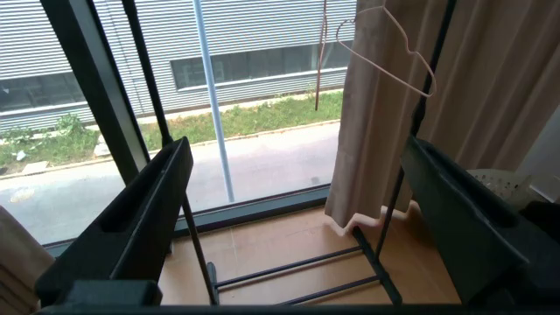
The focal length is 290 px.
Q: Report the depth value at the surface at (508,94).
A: Estimated at 1.16m.
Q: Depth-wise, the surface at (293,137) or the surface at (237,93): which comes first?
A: It's the surface at (237,93).
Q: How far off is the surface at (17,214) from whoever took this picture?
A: Depth: 1.32m.
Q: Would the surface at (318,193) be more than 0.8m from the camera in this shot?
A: yes
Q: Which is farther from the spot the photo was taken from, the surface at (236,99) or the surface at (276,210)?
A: Looks like the surface at (276,210).
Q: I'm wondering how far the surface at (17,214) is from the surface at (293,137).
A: It comes to 1.36m.
